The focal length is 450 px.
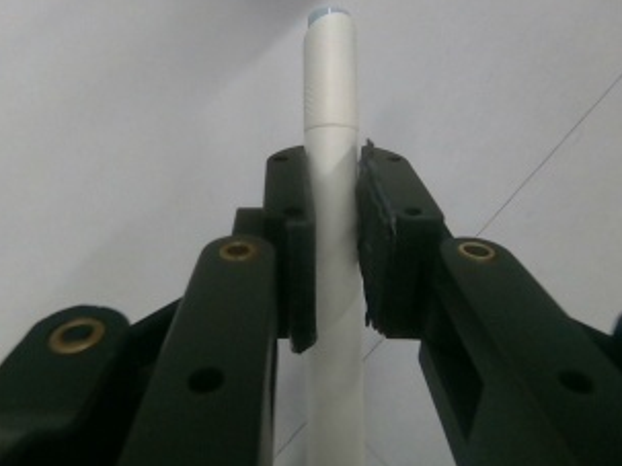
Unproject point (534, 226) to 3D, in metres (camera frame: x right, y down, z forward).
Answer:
(0.076, -0.002, 0.153)

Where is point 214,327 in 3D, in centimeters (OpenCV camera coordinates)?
(-1.3, 1.3, 6.1)

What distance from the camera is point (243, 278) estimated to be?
2.81 inches

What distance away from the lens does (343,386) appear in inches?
4.19

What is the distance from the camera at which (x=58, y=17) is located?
0.165m

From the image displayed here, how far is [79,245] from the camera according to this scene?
143 millimetres

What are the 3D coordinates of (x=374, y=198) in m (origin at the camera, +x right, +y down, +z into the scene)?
(0.013, -0.007, 0.095)

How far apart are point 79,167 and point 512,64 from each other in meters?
0.162

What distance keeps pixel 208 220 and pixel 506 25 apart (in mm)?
136

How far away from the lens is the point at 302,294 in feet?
0.283

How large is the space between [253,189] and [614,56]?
0.148 meters

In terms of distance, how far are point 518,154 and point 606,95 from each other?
4.5cm

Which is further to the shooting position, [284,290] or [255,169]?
[255,169]

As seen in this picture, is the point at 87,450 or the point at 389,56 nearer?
the point at 87,450

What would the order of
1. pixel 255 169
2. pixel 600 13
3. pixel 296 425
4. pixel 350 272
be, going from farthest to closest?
pixel 600 13
pixel 255 169
pixel 296 425
pixel 350 272

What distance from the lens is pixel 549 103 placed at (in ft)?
0.542

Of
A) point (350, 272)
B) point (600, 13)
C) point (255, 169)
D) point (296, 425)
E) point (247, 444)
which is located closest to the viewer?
point (247, 444)

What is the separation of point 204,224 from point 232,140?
32 millimetres

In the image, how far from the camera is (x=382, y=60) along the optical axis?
0.166 m

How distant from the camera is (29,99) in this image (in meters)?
0.155

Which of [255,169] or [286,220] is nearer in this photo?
[286,220]

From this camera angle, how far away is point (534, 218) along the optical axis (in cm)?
15.3
